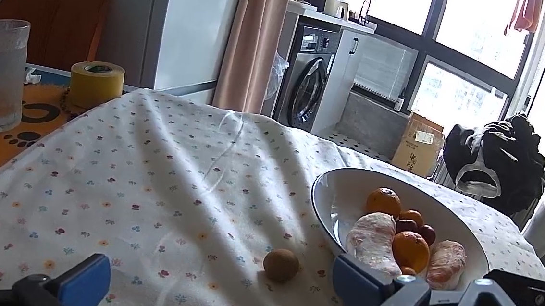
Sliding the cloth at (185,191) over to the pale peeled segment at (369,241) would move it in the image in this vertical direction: down.
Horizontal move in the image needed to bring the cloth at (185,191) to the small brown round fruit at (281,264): right.
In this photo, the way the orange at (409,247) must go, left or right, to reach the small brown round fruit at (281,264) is left.
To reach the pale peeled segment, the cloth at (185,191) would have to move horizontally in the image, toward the right.
